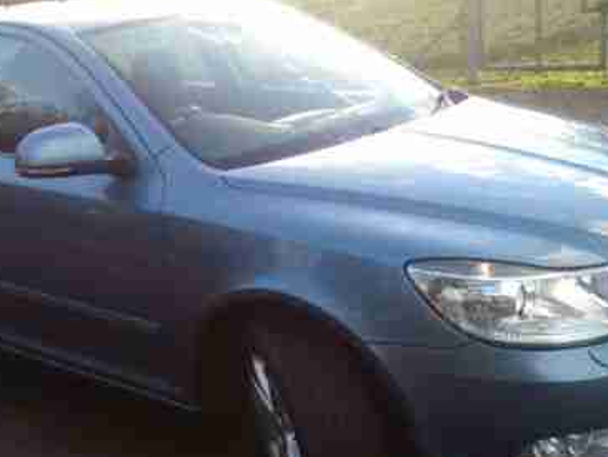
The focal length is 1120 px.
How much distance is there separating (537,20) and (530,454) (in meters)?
11.9

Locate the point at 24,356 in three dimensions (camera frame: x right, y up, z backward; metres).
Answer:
(-1.16, -0.53, -4.61)

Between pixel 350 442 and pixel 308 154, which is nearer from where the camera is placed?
pixel 350 442

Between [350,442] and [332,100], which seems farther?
[332,100]

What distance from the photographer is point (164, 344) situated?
386 centimetres

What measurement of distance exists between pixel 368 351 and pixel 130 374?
1.29m

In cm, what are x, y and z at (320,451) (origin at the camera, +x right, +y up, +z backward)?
(5, -65, -327)

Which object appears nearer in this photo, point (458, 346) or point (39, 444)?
point (458, 346)

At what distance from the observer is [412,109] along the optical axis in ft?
14.5

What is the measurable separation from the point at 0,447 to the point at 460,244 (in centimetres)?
240

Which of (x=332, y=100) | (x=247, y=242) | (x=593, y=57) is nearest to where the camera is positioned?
(x=247, y=242)

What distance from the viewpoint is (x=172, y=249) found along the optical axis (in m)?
3.73

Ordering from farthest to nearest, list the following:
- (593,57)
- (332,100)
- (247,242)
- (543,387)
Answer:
(593,57), (332,100), (247,242), (543,387)

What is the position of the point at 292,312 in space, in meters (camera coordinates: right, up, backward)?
(-0.03, -0.25, -3.34)

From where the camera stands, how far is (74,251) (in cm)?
411

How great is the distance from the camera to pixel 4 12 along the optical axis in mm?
4995

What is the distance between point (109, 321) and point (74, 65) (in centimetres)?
97

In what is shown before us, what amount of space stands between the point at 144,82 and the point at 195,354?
1.05 meters

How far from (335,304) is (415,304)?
0.25 meters

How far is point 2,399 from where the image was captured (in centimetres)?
514

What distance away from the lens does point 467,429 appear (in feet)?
10.0

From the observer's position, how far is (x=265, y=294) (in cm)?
338

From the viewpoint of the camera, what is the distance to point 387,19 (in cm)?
1879
